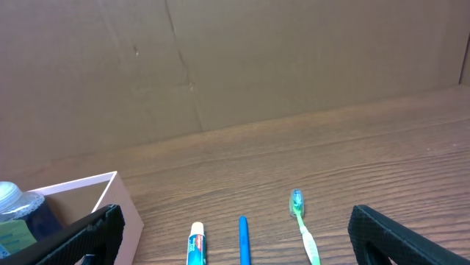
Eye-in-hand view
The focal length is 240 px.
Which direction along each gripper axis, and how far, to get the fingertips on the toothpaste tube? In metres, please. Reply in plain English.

The toothpaste tube is 0.046 m left, 0.176 m down and 0.142 m forward.

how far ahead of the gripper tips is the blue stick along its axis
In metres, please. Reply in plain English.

Roughly 0.157 m ahead of the tips.

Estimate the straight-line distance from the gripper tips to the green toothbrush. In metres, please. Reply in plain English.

approx 0.253 m

